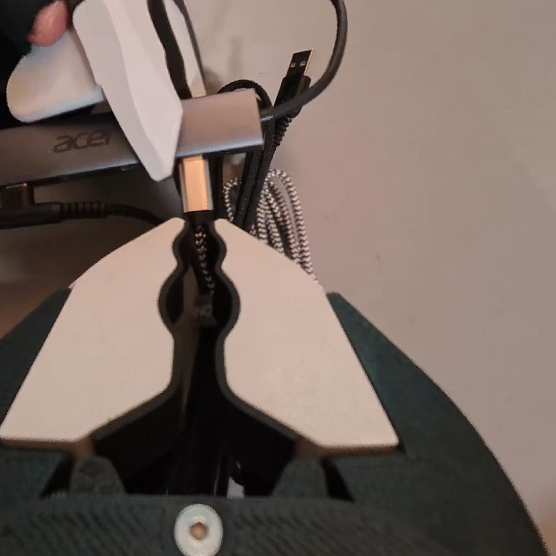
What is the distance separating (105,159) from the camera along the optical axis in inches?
5.08

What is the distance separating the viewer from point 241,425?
73mm

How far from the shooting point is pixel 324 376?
8.1 cm

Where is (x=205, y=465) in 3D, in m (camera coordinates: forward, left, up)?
(0.157, 0.030, -0.069)

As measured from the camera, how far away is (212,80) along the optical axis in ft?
0.713

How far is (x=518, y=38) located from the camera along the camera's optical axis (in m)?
0.271

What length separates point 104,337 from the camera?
7.9 centimetres

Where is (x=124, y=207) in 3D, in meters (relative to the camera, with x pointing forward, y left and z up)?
(0.158, 0.064, 0.029)

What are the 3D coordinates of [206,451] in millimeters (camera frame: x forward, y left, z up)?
(160, 30, -65)

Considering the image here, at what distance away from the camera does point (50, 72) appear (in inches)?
4.84

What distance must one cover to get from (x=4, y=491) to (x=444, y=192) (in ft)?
0.737

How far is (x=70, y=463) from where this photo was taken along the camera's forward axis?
60 millimetres

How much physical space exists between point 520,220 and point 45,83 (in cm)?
22.8

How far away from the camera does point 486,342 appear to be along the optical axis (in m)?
0.210
